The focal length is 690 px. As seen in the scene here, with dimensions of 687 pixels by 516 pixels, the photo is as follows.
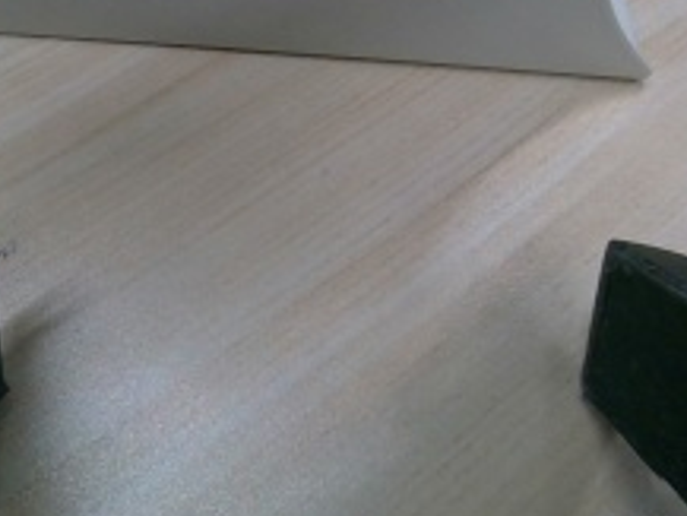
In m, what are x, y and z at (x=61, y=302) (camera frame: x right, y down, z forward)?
(-0.044, 0.007, 0.103)

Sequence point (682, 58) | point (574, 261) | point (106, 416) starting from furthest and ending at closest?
point (682, 58)
point (574, 261)
point (106, 416)

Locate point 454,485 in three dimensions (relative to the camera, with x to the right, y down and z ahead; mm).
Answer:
(15, 32, 102)

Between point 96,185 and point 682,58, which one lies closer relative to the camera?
point 96,185

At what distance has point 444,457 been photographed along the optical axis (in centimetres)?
10.3

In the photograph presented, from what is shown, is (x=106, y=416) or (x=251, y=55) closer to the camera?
(x=106, y=416)

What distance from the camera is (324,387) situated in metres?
0.105

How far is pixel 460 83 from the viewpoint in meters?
0.135

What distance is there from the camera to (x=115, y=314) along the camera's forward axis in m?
0.104

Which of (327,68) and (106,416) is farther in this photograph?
(327,68)

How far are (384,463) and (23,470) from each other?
0.168 feet

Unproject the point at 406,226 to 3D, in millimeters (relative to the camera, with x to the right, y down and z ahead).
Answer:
(10, -5, 119)

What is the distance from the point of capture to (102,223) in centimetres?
11.0

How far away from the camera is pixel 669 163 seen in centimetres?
13.3

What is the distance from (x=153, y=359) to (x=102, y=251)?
2.0 cm

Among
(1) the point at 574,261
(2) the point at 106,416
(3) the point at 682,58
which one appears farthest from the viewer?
(3) the point at 682,58

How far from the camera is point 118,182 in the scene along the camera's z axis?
11.4 centimetres

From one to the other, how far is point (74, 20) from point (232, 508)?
3.60 inches

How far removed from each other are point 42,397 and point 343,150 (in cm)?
6.5

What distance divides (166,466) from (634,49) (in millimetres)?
109

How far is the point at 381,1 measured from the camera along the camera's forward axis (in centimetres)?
12.1

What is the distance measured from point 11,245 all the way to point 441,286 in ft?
0.232

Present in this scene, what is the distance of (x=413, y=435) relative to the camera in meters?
0.104
